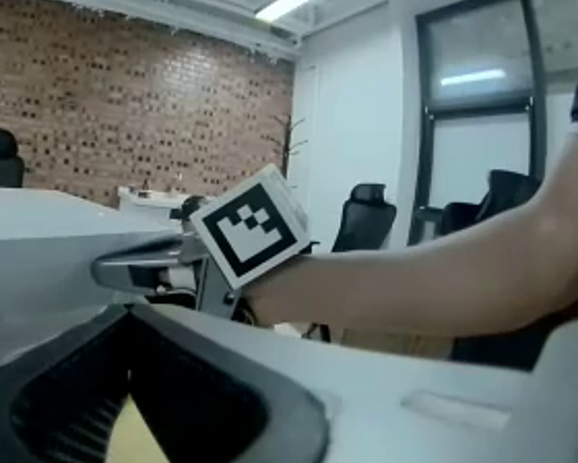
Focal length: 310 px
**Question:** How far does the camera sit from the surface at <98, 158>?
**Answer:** I'd say 2.26 m.

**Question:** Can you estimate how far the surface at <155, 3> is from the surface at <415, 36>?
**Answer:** roughly 2.40 m

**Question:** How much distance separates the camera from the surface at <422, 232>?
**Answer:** It's roughly 2.80 m from the lens.

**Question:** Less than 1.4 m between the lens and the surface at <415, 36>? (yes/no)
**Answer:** No.

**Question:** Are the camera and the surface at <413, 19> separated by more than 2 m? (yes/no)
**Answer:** Yes.

